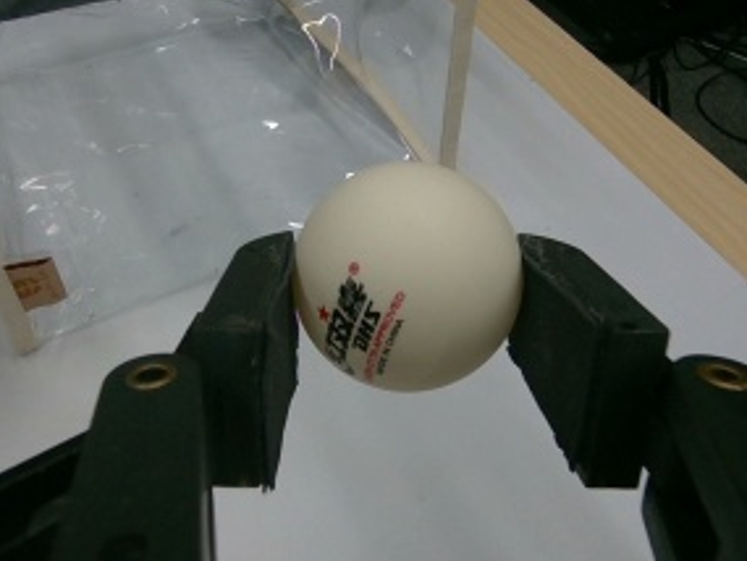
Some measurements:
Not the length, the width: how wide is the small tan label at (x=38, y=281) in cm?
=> approximately 1.8 cm
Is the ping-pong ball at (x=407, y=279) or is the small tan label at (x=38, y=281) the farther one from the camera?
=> the small tan label
